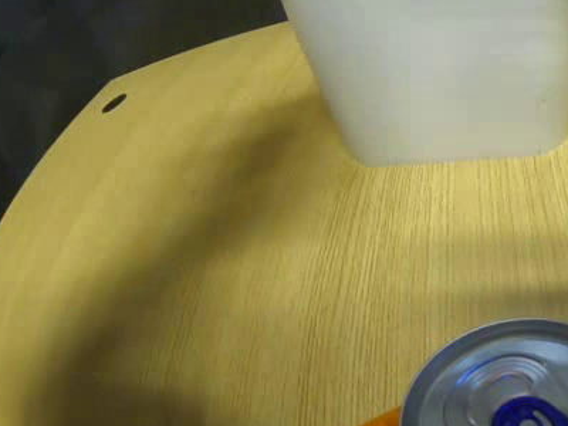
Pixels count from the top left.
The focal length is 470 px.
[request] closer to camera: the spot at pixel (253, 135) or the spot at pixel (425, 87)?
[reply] spot at pixel (425, 87)
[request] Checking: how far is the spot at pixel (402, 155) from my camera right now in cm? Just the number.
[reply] 32.9
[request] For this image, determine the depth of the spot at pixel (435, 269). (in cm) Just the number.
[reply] 25.6
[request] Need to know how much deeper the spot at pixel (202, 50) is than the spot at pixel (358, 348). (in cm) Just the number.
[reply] 52.7
